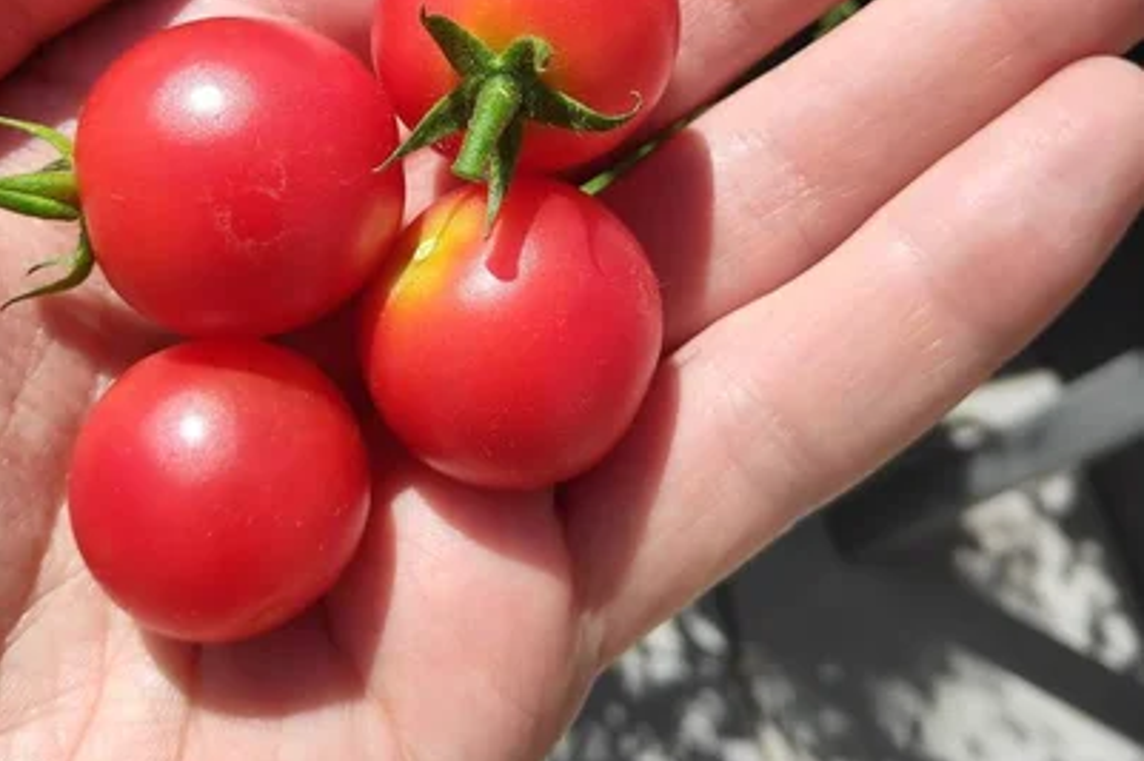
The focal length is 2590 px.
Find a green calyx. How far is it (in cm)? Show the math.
Position in the image: (497, 106)
Edges: (437, 101), (629, 121)
Span in pixels = sqrt((629 - 437)^2 + (121 - 101)^2) = 193 px
Real span ≈ 1.6 cm
Depth = focal length * real span / span in pixels = 2590 * 1.6 / 193 = 21.5 cm
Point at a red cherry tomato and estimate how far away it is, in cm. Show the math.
Position in the image: (238, 178)
Edges: (75, 155), (403, 198)
Span in pixels = sqrt((403 - 75)^2 + (198 - 155)^2) = 331 px
Real span ≈ 2.8 cm
Depth = focal length * real span / span in pixels = 2590 * 2.8 / 331 = 21.9 cm
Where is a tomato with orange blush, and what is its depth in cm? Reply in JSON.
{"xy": [526, 27], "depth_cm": 22.3}
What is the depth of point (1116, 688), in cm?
31.8
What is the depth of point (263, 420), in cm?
22.4
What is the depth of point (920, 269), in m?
0.245
